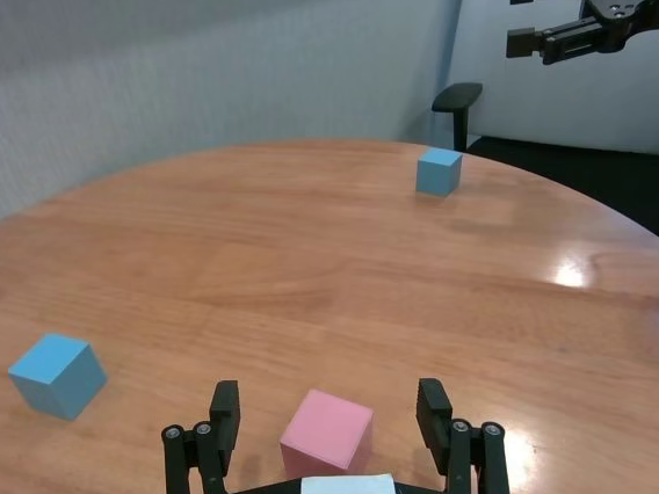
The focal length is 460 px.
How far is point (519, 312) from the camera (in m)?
0.277
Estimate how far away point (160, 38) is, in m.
0.531
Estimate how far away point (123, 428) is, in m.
0.233
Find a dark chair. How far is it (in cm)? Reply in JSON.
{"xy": [458, 97], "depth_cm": 113.5}
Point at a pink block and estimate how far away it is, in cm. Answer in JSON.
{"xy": [328, 433], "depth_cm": 18.5}
